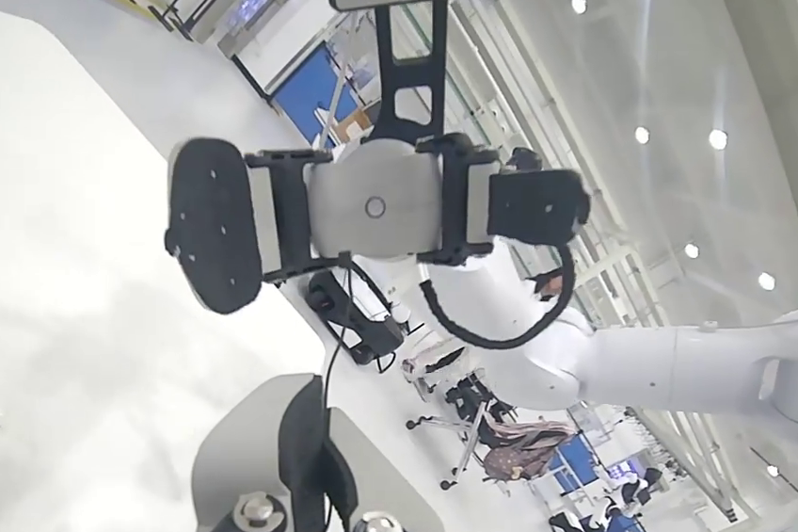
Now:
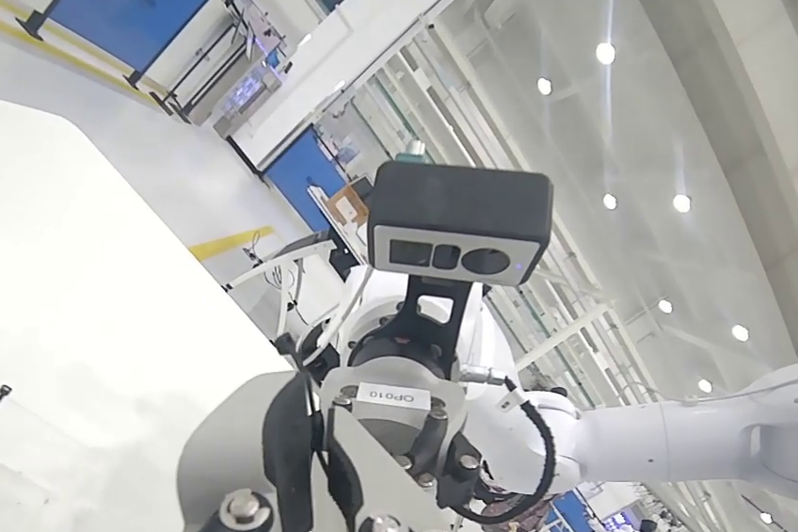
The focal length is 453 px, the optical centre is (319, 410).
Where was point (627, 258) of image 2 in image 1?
[655, 197]
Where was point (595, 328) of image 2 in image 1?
[616, 271]
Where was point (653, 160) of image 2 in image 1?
[690, 90]
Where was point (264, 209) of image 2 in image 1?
[272, 136]
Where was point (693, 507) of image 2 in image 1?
[700, 457]
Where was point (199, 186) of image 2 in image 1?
[203, 111]
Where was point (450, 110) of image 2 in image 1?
[475, 28]
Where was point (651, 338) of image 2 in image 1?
[674, 284]
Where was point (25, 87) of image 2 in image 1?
[13, 0]
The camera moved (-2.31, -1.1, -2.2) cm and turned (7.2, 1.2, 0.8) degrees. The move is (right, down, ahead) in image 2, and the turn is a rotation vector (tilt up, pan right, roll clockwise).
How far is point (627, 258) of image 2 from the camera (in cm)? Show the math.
Match in image 1: (655, 197)
Lens distortion: too large to triangulate
Estimated depth ≈ 473.2 cm
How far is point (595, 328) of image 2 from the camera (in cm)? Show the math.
Match in image 1: (616, 271)
Lens distortion: small
Corrected for the turn = (616, 271) rotated by (-7.2, -1.2, -0.8) degrees = (593, 329)
Disparity in x = 593 - 595 = -2 px, too small to triangulate
Estimated depth ≈ 528.3 cm
